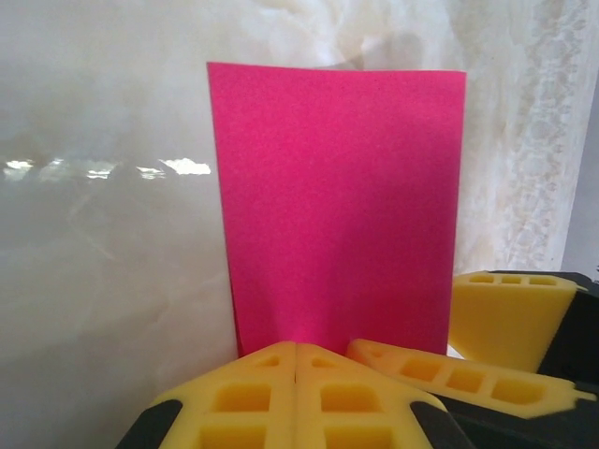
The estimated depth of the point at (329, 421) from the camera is 6 cm.
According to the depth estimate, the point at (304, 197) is 10 cm from the camera.
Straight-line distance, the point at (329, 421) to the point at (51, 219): 5 cm.
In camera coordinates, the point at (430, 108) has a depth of 11 cm.
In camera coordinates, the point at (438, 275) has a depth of 13 cm.
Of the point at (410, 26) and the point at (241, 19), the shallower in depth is the point at (241, 19).
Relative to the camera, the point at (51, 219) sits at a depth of 6 cm.
